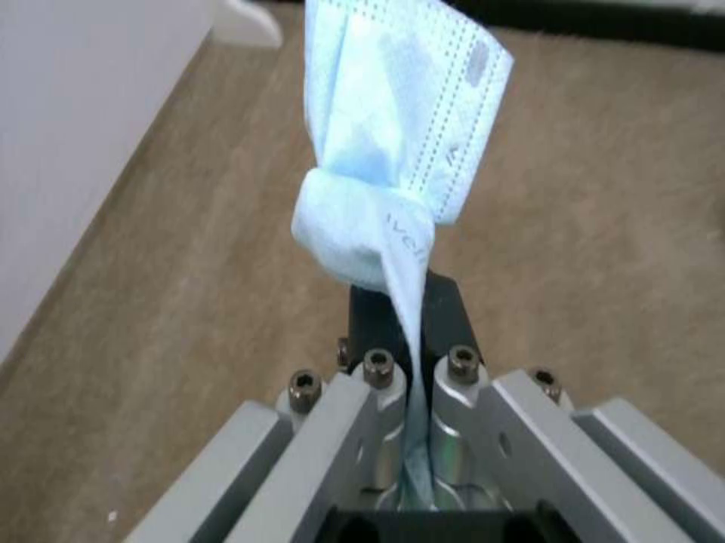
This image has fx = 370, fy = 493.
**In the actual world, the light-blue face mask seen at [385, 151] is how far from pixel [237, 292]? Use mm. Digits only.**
394

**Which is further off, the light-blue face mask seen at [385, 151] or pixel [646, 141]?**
pixel [646, 141]

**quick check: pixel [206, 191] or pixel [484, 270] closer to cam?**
pixel [484, 270]

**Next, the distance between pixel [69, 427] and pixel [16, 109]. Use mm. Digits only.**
272

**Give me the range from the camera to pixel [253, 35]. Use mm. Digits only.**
668

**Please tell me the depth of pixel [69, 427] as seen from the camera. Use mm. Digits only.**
409

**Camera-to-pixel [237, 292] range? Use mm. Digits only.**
466

